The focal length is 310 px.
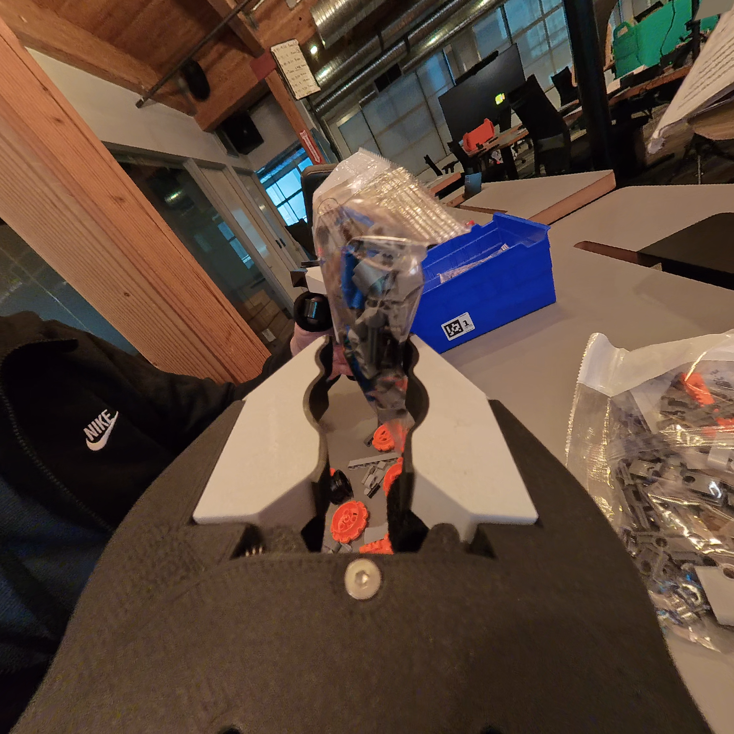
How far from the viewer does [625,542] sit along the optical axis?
0.596 feet

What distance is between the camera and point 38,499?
259 mm

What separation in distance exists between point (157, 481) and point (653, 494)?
245mm

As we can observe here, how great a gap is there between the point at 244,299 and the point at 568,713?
4.298 metres

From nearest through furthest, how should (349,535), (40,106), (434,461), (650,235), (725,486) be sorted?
1. (434,461)
2. (725,486)
3. (349,535)
4. (650,235)
5. (40,106)

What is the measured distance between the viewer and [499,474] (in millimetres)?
71

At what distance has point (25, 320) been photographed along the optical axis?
0.343m

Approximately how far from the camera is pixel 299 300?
270 mm

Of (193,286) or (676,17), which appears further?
(676,17)

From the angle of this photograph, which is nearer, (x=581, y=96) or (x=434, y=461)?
(x=434, y=461)

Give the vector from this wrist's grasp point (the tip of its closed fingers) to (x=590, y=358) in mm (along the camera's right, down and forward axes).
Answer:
(176, 8, 90)

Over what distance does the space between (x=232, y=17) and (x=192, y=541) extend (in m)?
4.649

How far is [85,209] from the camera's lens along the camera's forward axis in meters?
0.566

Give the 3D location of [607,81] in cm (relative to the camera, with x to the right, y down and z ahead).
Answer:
(205.7, -244.3, 263.2)

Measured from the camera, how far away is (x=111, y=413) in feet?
1.141

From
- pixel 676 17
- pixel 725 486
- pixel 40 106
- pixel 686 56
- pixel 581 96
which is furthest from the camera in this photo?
pixel 676 17

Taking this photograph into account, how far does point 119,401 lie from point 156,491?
397mm

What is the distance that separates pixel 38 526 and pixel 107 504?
5.0 centimetres

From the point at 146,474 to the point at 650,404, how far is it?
47.3cm

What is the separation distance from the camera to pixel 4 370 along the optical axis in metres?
0.280

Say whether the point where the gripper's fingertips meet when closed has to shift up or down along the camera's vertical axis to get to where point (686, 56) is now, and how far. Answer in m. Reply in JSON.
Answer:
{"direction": "up", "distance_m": 1.475}

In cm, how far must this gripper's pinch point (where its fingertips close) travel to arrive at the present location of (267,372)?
30.7

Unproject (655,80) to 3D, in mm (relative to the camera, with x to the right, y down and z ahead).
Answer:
(1457, -1448, 1556)

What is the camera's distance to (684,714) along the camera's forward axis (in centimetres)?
4.0

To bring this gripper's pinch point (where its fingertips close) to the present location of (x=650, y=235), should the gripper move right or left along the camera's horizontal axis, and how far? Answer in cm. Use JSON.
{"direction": "right", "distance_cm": 39.3}

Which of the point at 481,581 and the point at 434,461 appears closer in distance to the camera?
the point at 481,581

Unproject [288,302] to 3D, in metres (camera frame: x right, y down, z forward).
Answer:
(-1.190, -0.974, 4.686)
